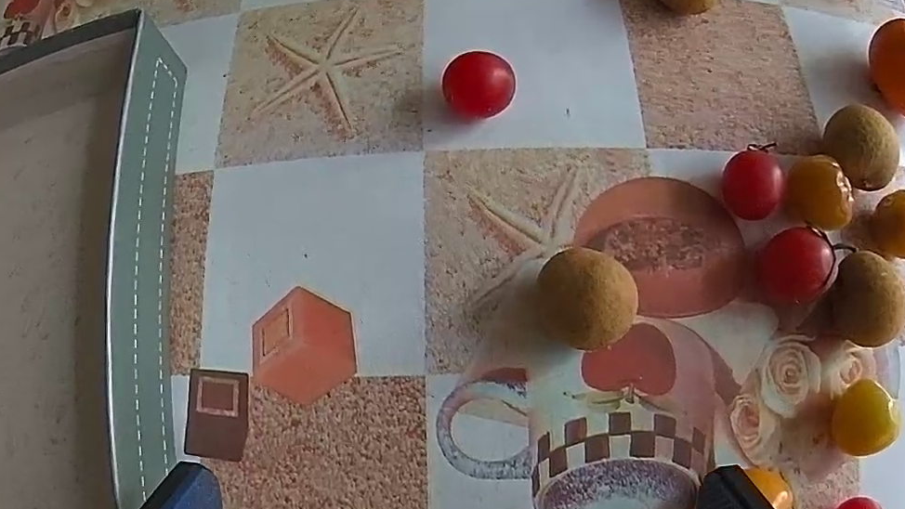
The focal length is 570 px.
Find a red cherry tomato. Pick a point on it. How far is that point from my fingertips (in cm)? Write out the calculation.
Where the fingertips would meet: at (455, 451), depth ≈ 13.1 cm
Red cherry tomato: at (478, 85), depth ≈ 14.9 cm
Ahead = object depth - fingertip depth = 14.9 - 13.1 = 1.8 cm
Right of the fingertips ≈ 0.6 cm
Down from the fingertips ≈ -9.4 cm
Straight-line distance = √(ahead² + right² + down²) = √(1.8² + 0.6² + (-9.4)²) = 9.6 cm
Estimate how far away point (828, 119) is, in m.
0.160
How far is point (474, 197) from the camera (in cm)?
15.9
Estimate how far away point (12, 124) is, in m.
0.170
